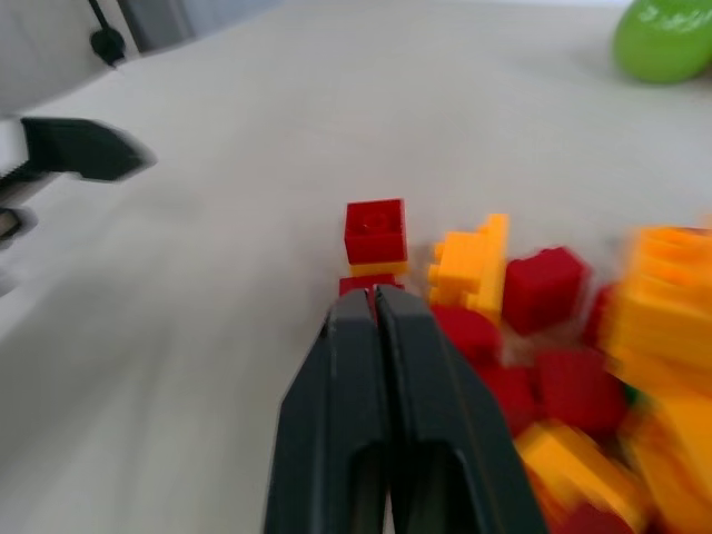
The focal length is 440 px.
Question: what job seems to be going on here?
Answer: it looks like toy bricks are being picked up or stacked with a gripper.

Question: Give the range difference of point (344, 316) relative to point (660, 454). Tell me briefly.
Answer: About -45 mm.

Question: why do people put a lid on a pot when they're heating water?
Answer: the lid keeps the heat in so the water boils faster.

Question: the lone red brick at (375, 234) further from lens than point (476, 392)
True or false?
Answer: True.

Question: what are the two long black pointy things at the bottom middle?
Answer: gripper fingers

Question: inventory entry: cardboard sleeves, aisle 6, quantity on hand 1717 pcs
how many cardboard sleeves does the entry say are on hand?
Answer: 1717 pcs

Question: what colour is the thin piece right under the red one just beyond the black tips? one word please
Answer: yellow

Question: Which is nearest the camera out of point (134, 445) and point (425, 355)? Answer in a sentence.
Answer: The nearer one is point (425, 355).

